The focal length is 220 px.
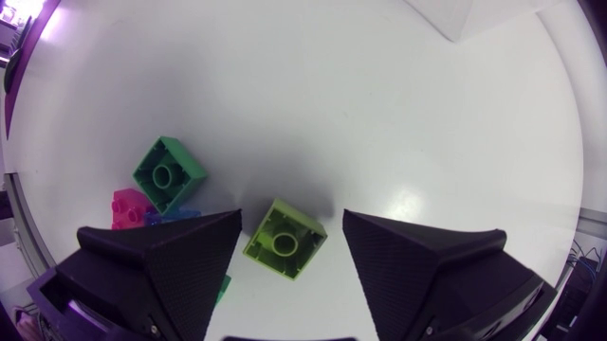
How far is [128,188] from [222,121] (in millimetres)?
89

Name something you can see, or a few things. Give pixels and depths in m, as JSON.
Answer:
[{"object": "white table", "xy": [380, 95], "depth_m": 0.123}, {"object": "lime-green square duplo brick", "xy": [284, 240], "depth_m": 0.108}]

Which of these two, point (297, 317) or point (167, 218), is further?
point (297, 317)

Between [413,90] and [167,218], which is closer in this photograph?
[167,218]

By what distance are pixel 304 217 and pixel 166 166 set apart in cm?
8.1

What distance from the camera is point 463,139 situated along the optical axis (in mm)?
125

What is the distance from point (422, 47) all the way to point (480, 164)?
102 millimetres

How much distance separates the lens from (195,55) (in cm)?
12.1

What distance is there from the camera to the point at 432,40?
12.4cm

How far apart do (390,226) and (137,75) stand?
18.3 centimetres

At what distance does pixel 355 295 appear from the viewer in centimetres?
12.5

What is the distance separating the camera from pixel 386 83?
4.85 inches

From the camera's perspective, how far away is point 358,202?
0.124 metres

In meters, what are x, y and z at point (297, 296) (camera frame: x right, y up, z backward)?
(0.002, -0.092, -0.124)

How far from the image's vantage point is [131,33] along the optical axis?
12.0 centimetres

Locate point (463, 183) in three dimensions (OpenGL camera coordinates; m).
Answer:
(0.126, -0.018, -0.125)

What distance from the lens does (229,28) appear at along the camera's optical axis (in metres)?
0.121
